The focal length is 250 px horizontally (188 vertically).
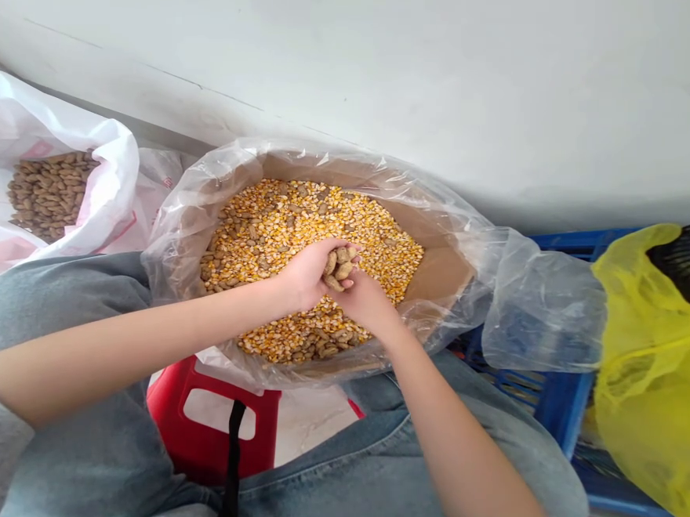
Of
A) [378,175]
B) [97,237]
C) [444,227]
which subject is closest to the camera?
[97,237]

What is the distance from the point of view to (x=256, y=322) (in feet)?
0.604

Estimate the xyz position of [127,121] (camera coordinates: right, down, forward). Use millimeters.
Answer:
(-472, -407, 436)

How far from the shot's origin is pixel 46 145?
338 mm

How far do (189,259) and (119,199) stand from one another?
13.8cm

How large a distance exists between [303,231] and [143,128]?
492 millimetres

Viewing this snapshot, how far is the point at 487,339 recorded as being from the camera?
0.392 metres

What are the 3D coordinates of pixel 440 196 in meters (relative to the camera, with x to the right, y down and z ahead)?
(0.144, -0.131, 0.441)

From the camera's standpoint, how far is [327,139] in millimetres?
389

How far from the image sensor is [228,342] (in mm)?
346

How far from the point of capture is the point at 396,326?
0.902ft

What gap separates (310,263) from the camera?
0.220 metres

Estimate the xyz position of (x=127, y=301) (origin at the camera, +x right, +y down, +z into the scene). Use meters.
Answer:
(-0.205, 0.056, 0.194)

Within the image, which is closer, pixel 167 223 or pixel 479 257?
pixel 167 223

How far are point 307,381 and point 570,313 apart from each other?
0.369 meters

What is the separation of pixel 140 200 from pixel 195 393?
656mm

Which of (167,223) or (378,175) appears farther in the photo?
(378,175)

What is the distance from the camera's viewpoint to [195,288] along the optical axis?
0.325m

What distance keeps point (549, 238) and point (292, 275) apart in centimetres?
49.4

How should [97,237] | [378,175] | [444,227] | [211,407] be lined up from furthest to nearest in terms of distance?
[211,407], [444,227], [378,175], [97,237]

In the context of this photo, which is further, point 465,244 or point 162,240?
point 465,244

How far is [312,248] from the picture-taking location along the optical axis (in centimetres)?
23.2

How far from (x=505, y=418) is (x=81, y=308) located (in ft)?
1.448
